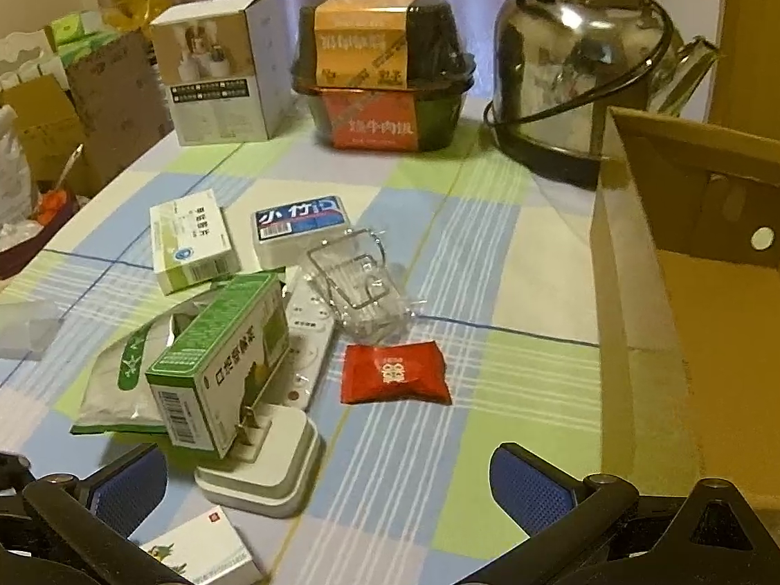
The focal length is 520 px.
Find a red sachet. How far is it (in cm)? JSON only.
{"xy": [376, 373], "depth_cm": 33.2}
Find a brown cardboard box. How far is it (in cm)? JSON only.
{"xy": [737, 354], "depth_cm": 30.1}
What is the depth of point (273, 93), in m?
0.637
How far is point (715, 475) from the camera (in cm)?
24.4
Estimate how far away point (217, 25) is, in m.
0.533
